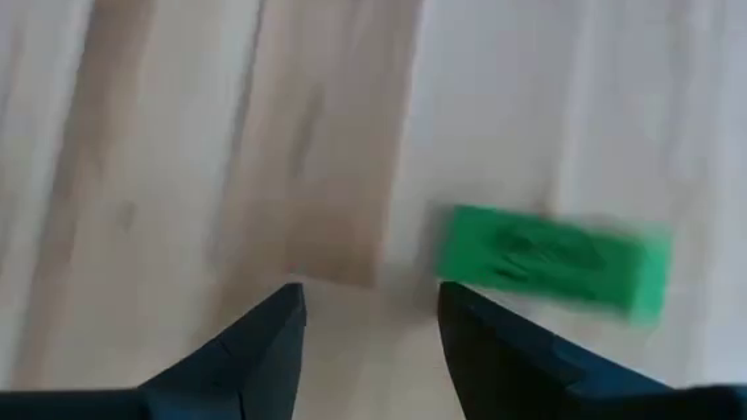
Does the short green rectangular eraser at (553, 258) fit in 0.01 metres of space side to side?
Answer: nope
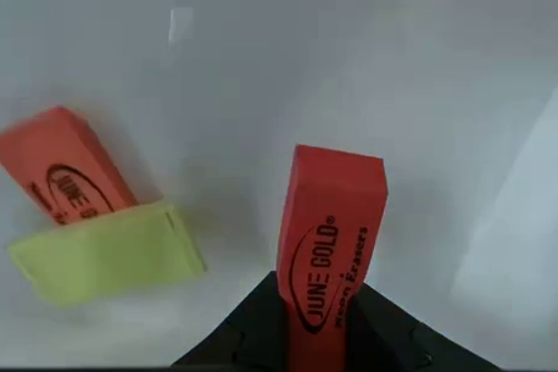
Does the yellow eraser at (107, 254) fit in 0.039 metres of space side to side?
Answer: yep
